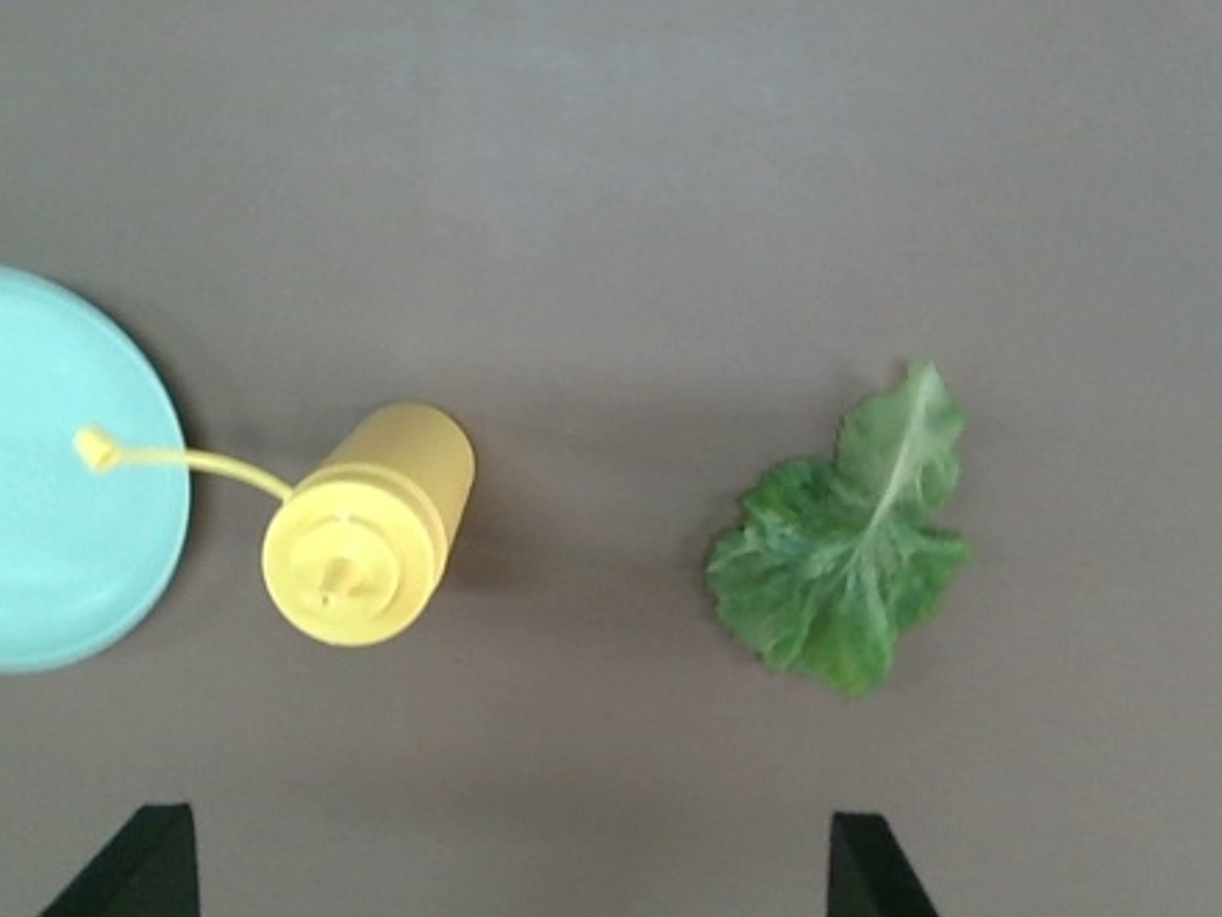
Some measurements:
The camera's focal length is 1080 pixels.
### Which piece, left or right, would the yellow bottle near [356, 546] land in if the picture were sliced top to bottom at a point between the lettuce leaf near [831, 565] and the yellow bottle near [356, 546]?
left

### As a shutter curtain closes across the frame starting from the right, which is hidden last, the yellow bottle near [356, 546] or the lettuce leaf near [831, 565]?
the yellow bottle

